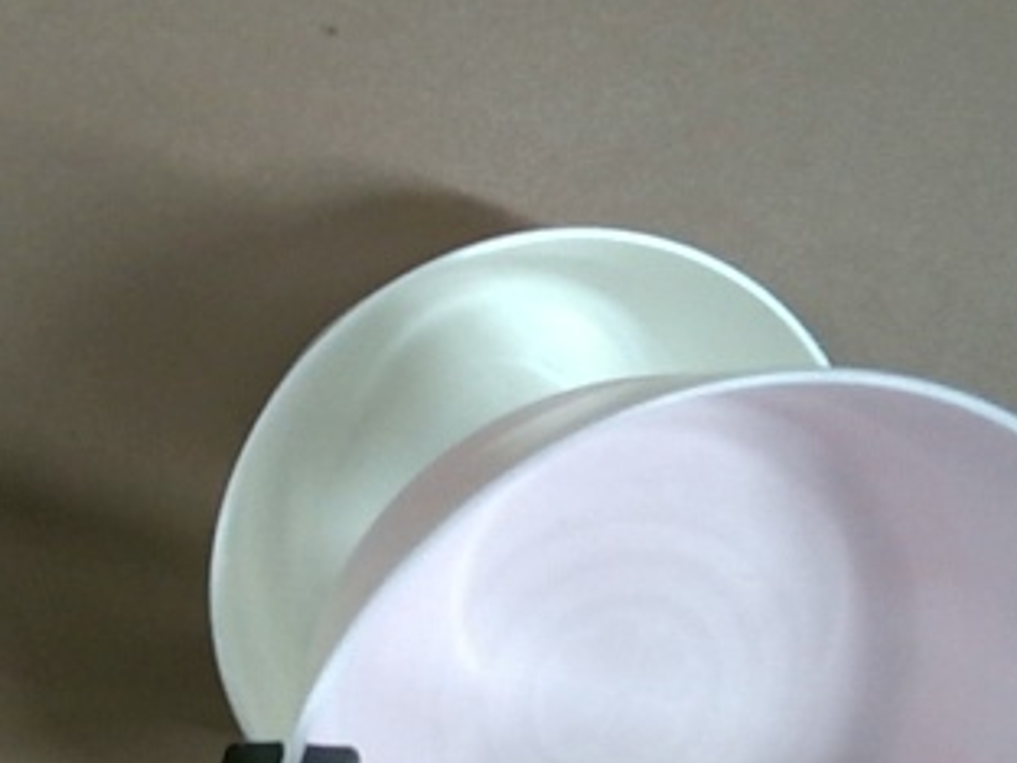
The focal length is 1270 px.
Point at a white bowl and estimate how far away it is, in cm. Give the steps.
Location: (513, 321)
Opposite edges: (210, 596), (703, 254)
Apparent size = √((703 - 210)² + (596 - 254)²) = 600 px
True size ≈ 10.8 cm
Distance from the camera = focal length × true size / apparent size = 1270 × 10.8 / 600 = 22.9 cm
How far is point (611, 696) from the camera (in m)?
0.187
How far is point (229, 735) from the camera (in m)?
0.252
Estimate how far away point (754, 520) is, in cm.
18.0
